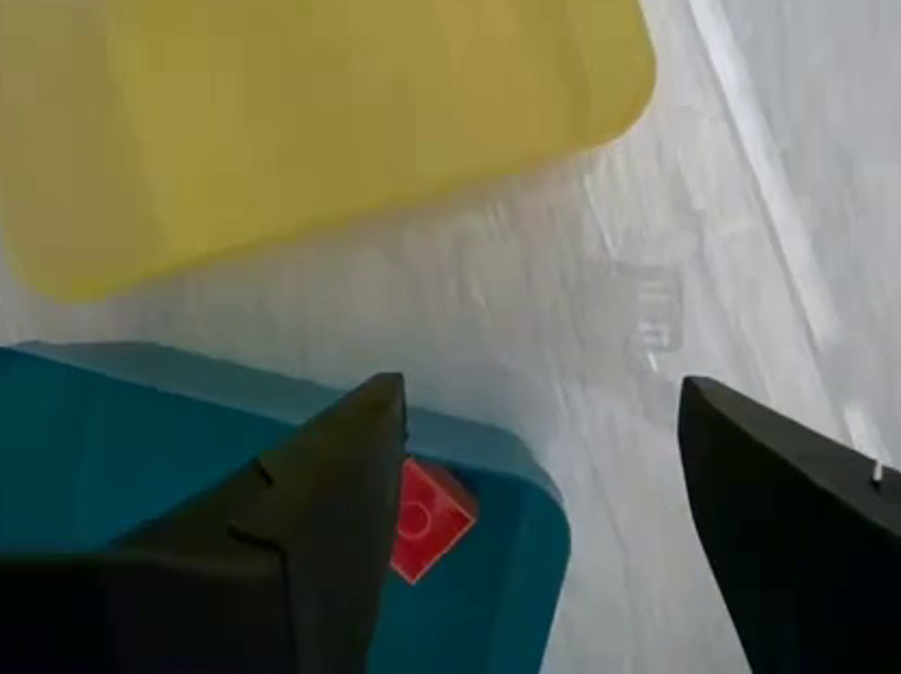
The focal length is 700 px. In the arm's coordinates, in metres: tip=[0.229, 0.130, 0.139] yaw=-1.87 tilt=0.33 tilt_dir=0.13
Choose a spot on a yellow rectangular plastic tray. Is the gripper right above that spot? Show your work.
Yellow rectangular plastic tray: at (253, 67)
Where the gripper would land: (571, 316)
Offset right in the image ≈ -0.117 m
Offset up in the image ≈ 0.091 m
Image right, in the arm's axes = (cos(yaw), sin(yaw)) = (cos(-1.87), sin(-1.87)) = (-0.295, -0.956)
Image up, in the arm's axes = (-sin(yaw), cos(yaw)) = (0.956, -0.295)
Move = offset right · image right + offset up · image up = -0.117 · (-0.295, -0.956) + 0.091 · (0.956, -0.295) = (0.122, 0.085) m
Goal = tip + move = (0.229, 0.130) + (0.122, 0.085) = (0.351, 0.215) m
Length of the move = √(0.122² + 0.085²) = 0.149 m
Lined up (within 0.02 m)? 0.149 ≥ 0.02, so no
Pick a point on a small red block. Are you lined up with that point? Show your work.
Small red block: at (438, 509)
Where the gripper would land: (571, 316)
Offset right in the image ≈ -0.042 m
Offset up in the image ≈ -0.061 m
Image right, in the arm's axes = (cos(yaw), sin(yaw)) = (cos(-1.87), sin(-1.87)) = (-0.295, -0.956)
Image up, in the arm's axes = (-sin(yaw), cos(yaw)) = (0.956, -0.295)
Move = offset right · image right + offset up · image up = -0.042 · (-0.295, -0.956) + (-0.061) · (0.956, -0.295) = (-0.046, 0.058) m
Goal = tip + move = (0.229, 0.130) + (-0.046, 0.058) = (0.183, 0.188) m
Length of the move = √((-0.046)² + 0.058²) = 0.074 m
Lined up (within 0.02 m)? 0.074 ≥ 0.02, so no
